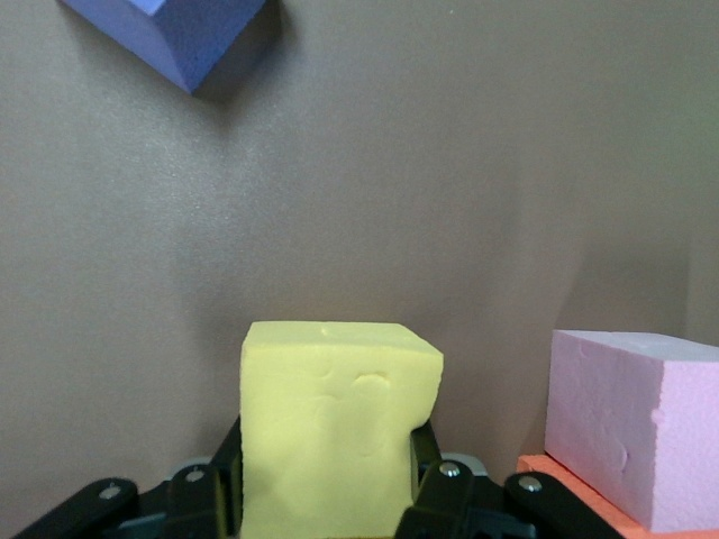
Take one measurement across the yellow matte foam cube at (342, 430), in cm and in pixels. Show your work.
True size ≈ 5.2 cm
Edges: (242, 430), (412, 430)
Size in pixels = 412 − 242 = 170 px
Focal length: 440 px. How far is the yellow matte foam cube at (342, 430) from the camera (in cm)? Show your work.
Depth = focal length × true size / size in pixels = 440 × 5.2 / 170 = 13.5 cm
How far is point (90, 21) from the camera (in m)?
0.168
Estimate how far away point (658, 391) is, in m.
0.146
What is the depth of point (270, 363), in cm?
12.4
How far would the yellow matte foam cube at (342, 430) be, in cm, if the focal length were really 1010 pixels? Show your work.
Depth = focal length × true size / size in pixels = 1010 × 5.2 / 170 = 30.9 cm
